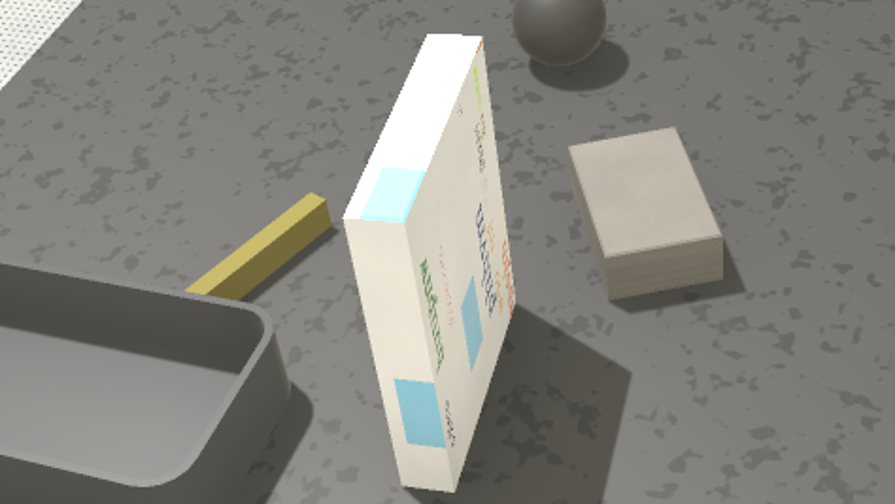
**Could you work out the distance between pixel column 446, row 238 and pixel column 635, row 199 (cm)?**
13cm

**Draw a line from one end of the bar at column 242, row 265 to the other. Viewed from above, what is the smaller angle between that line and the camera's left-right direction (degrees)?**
49 deg

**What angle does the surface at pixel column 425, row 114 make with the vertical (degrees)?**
90 deg

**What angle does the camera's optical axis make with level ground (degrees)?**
42 deg

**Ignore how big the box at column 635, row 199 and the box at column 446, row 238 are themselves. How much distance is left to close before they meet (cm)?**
3cm

